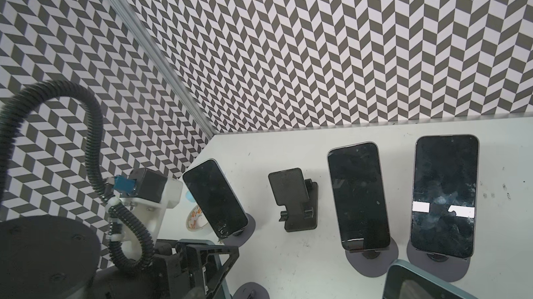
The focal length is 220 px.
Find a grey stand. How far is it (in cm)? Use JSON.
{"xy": [371, 264], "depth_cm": 36.5}
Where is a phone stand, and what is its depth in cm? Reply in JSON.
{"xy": [296, 193], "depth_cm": 42.5}
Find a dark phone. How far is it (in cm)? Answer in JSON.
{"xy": [204, 180], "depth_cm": 42.5}
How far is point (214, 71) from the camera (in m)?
0.68
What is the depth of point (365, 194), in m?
0.31
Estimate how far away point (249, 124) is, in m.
0.78
